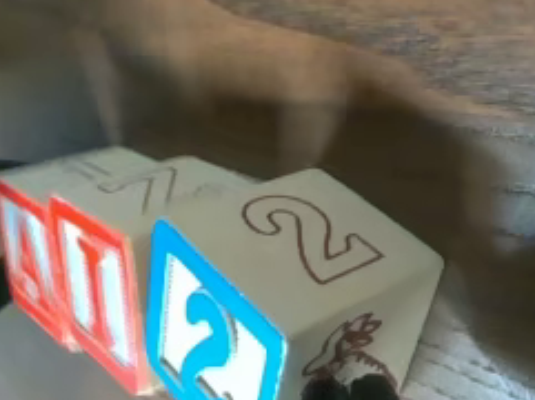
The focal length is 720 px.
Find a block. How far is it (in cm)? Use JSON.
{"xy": [294, 281], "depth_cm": 9.2}
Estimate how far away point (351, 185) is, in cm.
11.4
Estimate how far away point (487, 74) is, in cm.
9.1
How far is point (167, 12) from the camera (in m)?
0.142
